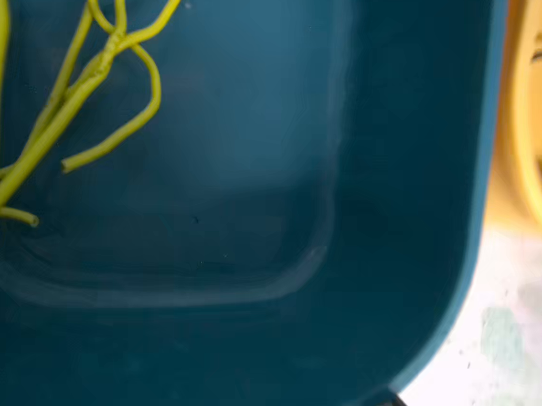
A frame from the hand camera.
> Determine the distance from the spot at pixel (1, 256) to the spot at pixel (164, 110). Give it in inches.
2.8
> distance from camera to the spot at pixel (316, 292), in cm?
12.5
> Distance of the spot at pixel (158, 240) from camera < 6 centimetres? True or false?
false
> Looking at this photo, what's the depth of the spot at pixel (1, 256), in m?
0.106
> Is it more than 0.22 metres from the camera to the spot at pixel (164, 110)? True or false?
false
